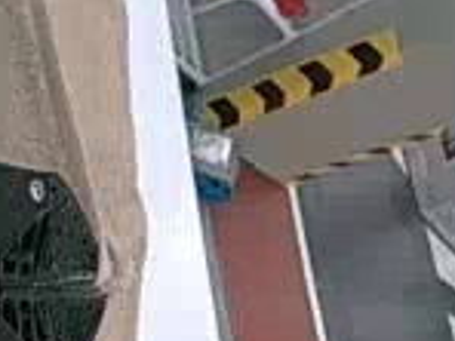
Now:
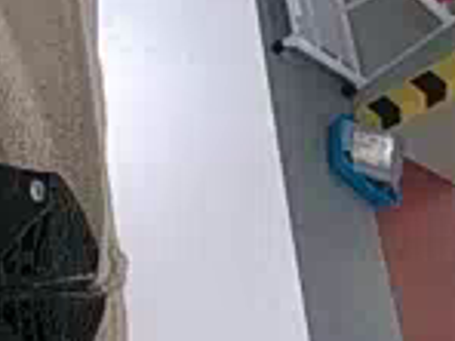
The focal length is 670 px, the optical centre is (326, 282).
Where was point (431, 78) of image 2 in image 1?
[271, 86]
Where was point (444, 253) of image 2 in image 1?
[271, 250]
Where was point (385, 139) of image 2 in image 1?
[224, 140]
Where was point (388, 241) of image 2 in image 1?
[222, 236]
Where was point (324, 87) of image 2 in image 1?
hidden
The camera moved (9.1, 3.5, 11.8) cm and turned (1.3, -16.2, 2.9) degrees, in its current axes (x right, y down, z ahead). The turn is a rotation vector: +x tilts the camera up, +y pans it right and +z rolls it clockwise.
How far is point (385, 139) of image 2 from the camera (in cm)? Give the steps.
In image 1: (224, 140)
Lens distortion: small
With the camera's turn undone = (224, 140) rotated by (-1.3, 16.2, -2.9) degrees = (408, 157)
Parallax in x = 408 - 385 = 23 px
Pixels from centre = 408 - 326 = 82 px
Depth = (focal length * move right - pixels from centre * move ahead) / parallax = (670 * 9.1 - 82 * 11.8) / 23 = (6097 - 967.6) / 23 = 5129.4 / 23 = 223.0 cm
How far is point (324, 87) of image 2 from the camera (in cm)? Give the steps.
In image 1: hidden, so can't triangulate
Depth: about 233.8 cm
